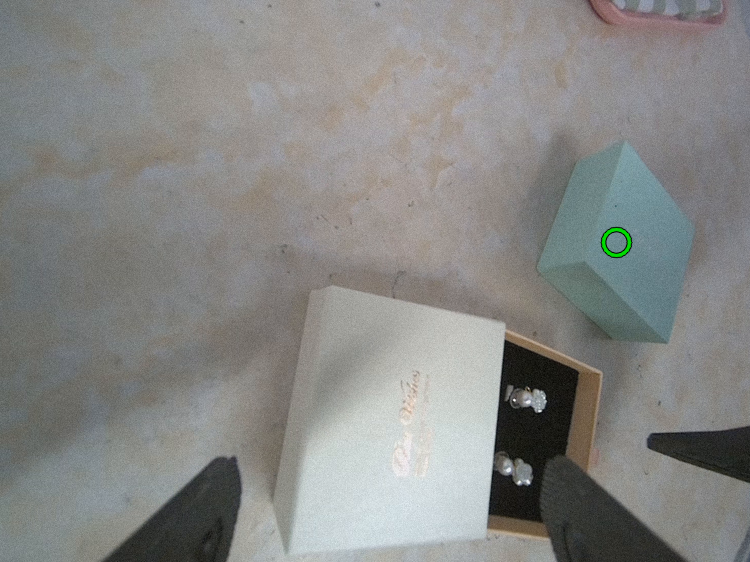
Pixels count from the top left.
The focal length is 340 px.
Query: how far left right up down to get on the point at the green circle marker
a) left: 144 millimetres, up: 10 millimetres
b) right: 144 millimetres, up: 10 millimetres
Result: b) right: 144 millimetres, up: 10 millimetres
